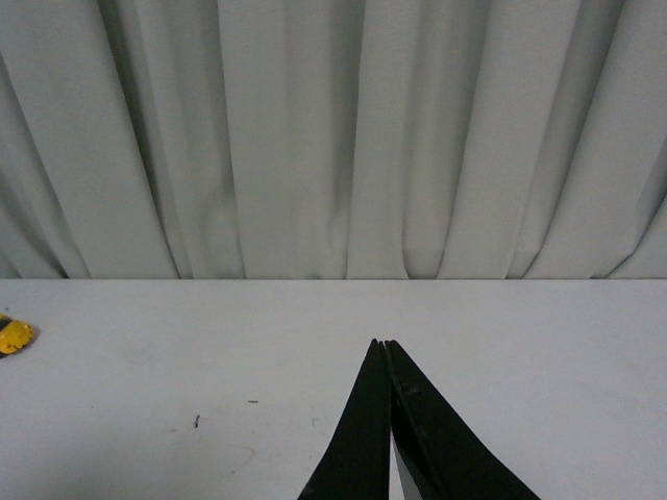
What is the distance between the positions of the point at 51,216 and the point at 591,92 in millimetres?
674

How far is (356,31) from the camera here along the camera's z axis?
414 millimetres

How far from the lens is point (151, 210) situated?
53.4cm

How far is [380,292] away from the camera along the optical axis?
0.579 meters

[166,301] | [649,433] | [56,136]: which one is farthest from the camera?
[166,301]

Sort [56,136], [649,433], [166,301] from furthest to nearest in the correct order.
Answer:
1. [166,301]
2. [56,136]
3. [649,433]

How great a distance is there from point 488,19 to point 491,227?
0.238 meters

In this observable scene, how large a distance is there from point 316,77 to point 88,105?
0.819ft

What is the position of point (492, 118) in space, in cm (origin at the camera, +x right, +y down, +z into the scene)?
(16.9, -14.6, 44.0)

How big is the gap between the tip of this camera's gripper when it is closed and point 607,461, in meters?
0.385

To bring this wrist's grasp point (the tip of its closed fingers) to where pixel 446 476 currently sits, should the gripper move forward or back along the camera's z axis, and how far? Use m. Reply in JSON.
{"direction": "back", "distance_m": 0.040}

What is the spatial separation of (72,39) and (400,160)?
357 millimetres

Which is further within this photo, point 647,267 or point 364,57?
point 647,267

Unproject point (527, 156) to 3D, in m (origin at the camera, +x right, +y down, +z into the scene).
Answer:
(0.218, -0.110, 0.463)

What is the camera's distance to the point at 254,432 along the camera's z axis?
0.388 metres

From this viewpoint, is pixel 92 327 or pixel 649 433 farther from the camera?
pixel 92 327

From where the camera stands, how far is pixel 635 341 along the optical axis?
49.3cm

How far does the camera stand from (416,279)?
0.604 metres

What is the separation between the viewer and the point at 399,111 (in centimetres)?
43.6

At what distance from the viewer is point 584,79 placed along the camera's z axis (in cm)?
44.1

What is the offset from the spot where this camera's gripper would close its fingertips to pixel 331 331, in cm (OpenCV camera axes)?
(-1.0, 7.2, 40.9)

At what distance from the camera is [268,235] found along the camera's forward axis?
0.547m

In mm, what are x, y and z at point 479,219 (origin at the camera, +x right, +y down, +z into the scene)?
(183, -45, 521)

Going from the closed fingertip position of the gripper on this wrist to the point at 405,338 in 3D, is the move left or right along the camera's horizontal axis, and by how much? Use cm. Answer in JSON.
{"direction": "right", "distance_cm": 7.8}

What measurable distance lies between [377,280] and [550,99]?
12.20 inches

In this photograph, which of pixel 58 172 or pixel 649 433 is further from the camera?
pixel 58 172
